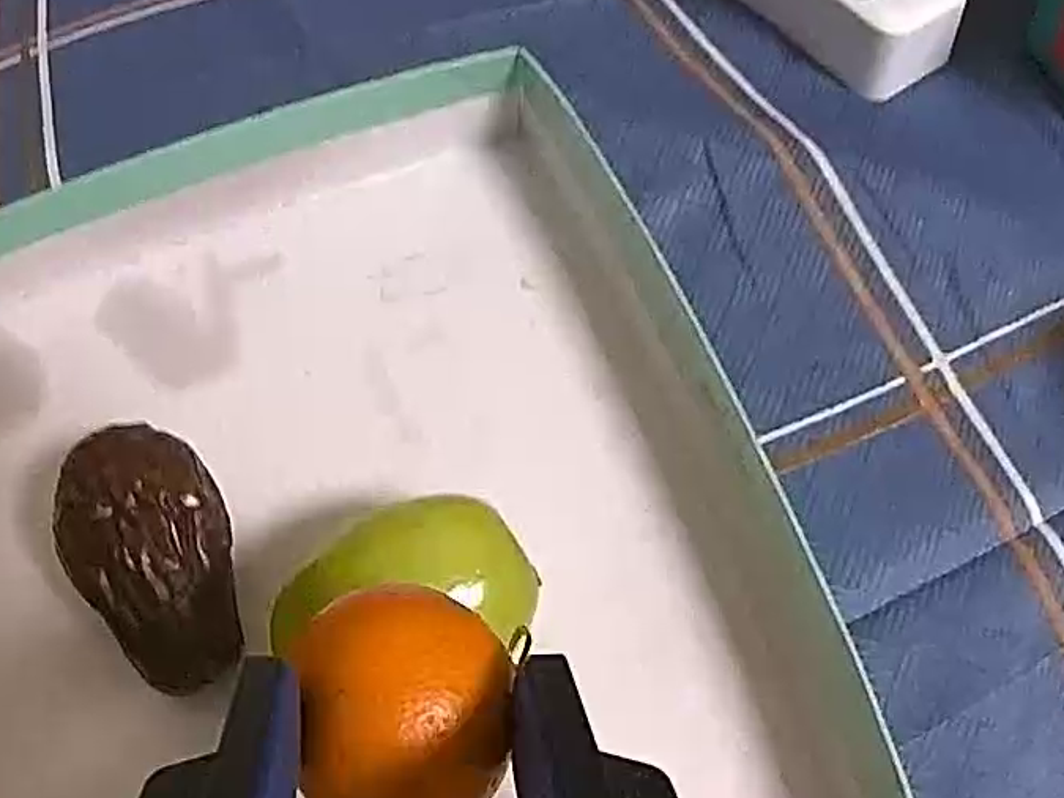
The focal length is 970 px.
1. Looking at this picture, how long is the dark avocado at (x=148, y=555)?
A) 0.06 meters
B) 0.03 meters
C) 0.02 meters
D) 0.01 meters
A
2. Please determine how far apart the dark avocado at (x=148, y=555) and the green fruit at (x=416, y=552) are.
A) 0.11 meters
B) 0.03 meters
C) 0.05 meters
C
